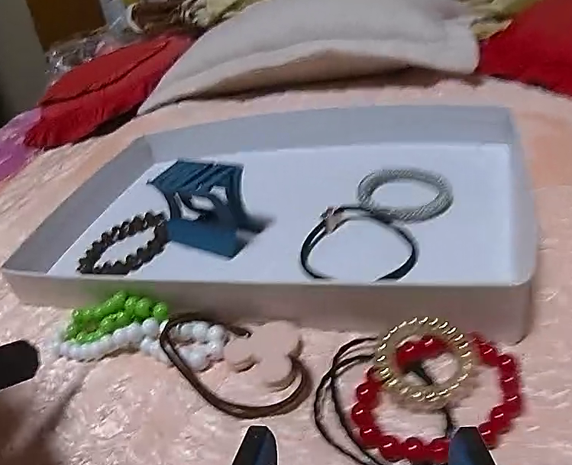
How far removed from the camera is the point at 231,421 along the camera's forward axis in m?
0.184

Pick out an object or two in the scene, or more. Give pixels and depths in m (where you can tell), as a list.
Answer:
- silver ring band [403, 195]
- shallow white tray [518, 207]
- black hair tie [357, 245]
- red bead bracelet [441, 413]
- beige flower [267, 360]: 0.201 m
- dark bead bracelet [122, 245]

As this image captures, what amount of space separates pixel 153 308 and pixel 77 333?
5.7cm

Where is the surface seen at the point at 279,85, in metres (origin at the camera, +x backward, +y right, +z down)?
(-0.567, -0.011, -0.183)

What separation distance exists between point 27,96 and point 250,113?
1597mm

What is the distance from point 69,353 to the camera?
24.6 centimetres

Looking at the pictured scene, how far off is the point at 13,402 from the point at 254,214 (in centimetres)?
19.5

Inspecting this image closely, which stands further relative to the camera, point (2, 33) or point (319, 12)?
point (2, 33)

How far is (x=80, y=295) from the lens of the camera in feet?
0.885

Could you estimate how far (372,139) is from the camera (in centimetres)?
37.0

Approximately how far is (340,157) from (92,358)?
23.0 centimetres

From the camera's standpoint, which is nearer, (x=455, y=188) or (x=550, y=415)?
(x=550, y=415)

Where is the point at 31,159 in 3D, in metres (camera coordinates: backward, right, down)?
(-0.675, -0.408, -0.132)

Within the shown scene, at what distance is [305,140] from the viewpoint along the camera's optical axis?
39.2cm

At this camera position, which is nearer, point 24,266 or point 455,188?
point 455,188

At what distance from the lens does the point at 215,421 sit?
0.186 meters

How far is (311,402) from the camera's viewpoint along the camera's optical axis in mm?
182

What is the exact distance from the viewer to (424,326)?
0.597ft
